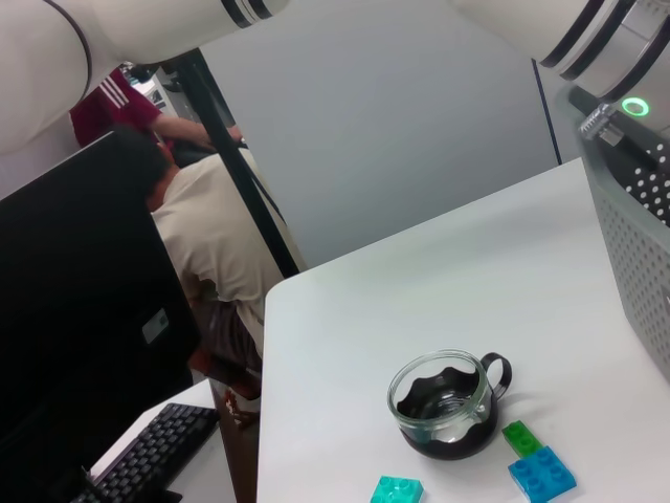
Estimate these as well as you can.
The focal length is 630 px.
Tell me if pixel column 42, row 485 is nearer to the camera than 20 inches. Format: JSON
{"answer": false}

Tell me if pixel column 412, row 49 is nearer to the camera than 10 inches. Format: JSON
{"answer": false}

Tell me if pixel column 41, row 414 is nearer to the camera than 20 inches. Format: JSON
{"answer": false}

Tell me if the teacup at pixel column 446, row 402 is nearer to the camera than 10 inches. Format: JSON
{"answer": false}

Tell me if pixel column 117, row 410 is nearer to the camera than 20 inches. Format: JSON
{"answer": false}

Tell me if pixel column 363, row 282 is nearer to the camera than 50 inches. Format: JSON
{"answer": true}

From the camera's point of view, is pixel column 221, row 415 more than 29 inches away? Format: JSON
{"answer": true}

